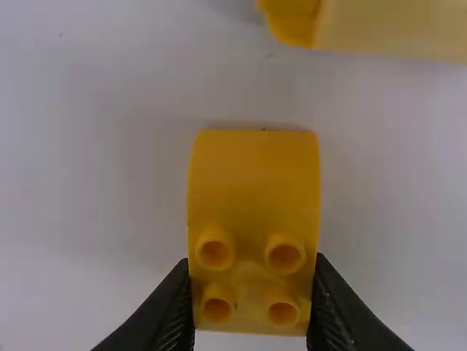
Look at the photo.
The yellow block at <253, 179> measures 3 cm across.
The length of the yellow block at <253, 179> is about 5 cm.
